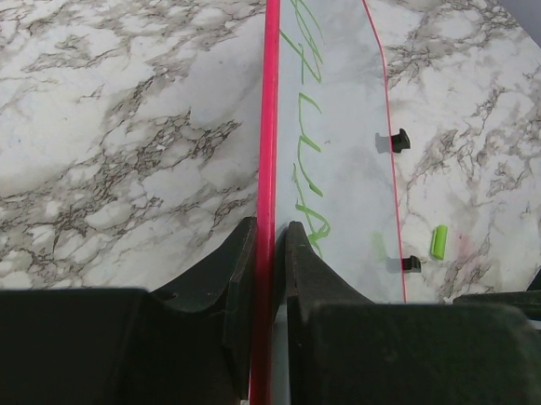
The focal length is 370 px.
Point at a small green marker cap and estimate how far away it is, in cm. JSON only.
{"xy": [438, 241], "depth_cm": 43.1}
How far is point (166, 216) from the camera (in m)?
0.351
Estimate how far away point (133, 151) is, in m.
0.362
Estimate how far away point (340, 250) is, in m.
0.205
